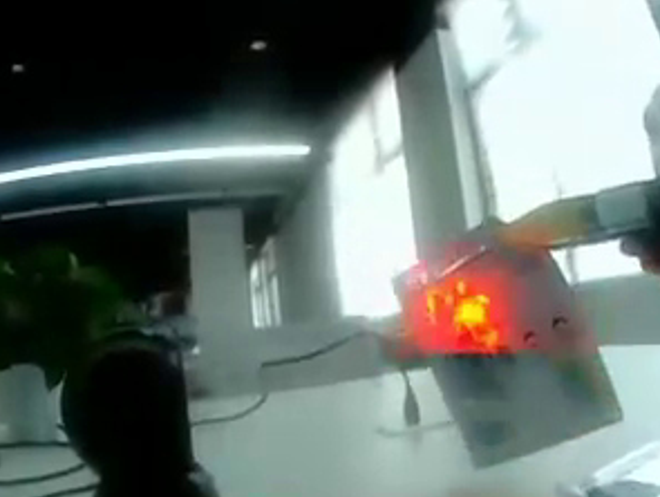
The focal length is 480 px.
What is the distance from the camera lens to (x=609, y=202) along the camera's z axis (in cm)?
26.0

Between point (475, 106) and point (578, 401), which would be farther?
point (475, 106)

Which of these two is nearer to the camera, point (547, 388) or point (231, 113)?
point (547, 388)

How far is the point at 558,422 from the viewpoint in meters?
0.26

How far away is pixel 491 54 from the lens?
7.785 feet

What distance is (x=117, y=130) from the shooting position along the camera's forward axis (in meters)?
3.09

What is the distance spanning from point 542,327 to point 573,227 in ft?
0.22

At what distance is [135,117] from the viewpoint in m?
3.04

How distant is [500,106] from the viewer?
2.35 m

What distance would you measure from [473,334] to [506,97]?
2.31 meters

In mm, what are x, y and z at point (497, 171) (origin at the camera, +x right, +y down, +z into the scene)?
(874, -439, 2427)

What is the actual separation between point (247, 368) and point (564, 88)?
5.770 feet

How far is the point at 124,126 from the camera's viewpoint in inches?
121.10

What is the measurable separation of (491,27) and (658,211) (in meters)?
2.49

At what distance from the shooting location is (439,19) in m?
2.71

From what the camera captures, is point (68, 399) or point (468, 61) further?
point (468, 61)

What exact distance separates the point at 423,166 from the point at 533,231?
287.9cm

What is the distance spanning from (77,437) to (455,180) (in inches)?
105.21

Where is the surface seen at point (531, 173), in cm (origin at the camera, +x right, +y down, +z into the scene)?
(95.6, -39.9, 216.6)

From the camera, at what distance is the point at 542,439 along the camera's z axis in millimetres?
258

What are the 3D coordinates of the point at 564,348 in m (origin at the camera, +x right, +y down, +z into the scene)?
(0.145, 0.059, 0.265)
